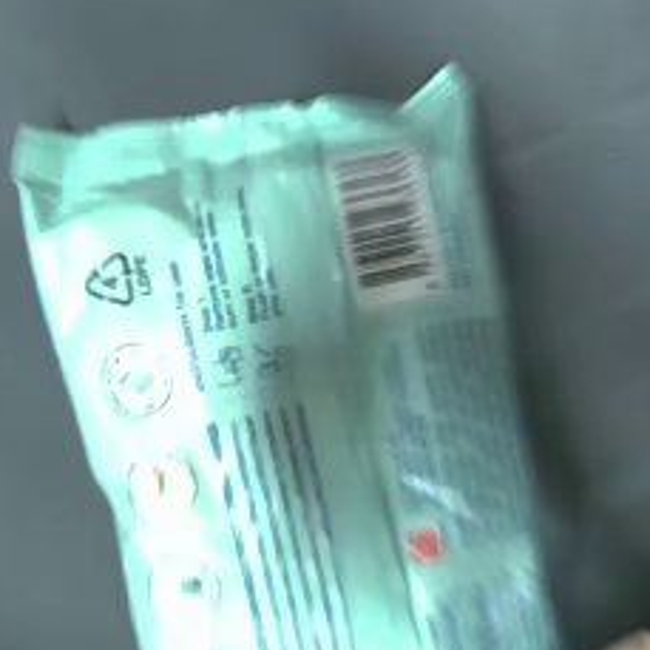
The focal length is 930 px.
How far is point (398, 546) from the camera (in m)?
0.17
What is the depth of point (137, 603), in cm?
16.7
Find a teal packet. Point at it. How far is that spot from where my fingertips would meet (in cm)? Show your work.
Where the fingertips would meet: pixel (419, 598), depth ≈ 9.5 cm
Teal packet: pixel (265, 254), depth ≈ 16.4 cm
Ahead = object depth - fingertip depth = 16.4 - 9.5 = 6.9 cm
Right of the fingertips ≈ -2.8 cm
Down from the fingertips ≈ -3.7 cm
Total distance = sqrt(ahead^2 + right^2 + down^2) = sqrt(6.9^2 + (-2.8)^2 + (-3.7)^2) = 8.3 cm
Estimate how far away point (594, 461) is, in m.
0.20
